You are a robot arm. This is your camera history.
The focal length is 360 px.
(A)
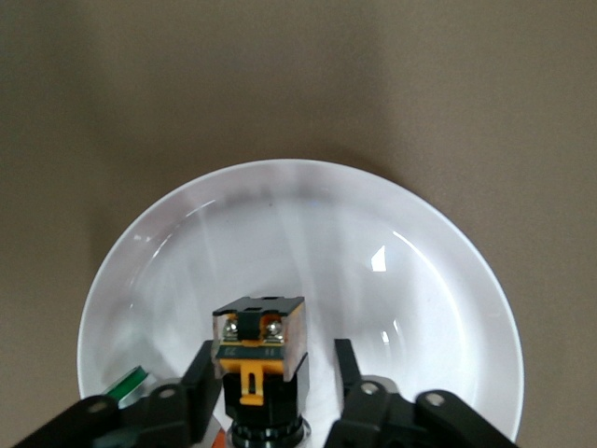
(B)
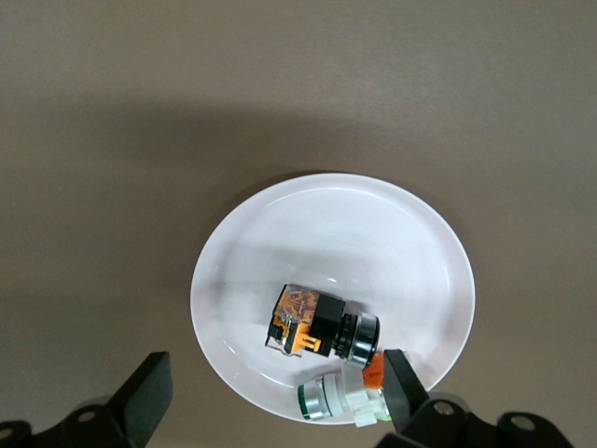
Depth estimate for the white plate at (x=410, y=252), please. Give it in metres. It's 0.237 metres away.
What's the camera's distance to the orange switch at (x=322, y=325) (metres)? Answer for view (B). Somewhere near 0.219 metres.
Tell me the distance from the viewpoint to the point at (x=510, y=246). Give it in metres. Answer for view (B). 0.238 metres from the camera.
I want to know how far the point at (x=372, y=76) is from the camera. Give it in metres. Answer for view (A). Its depth is about 0.150 metres.
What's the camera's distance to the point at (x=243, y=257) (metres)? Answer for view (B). That's 0.243 metres.
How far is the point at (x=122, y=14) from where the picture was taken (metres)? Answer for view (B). Roughly 0.204 metres from the viewpoint.
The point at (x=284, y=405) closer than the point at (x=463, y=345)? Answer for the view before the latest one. Yes
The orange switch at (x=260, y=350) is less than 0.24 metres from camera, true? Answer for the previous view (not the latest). Yes
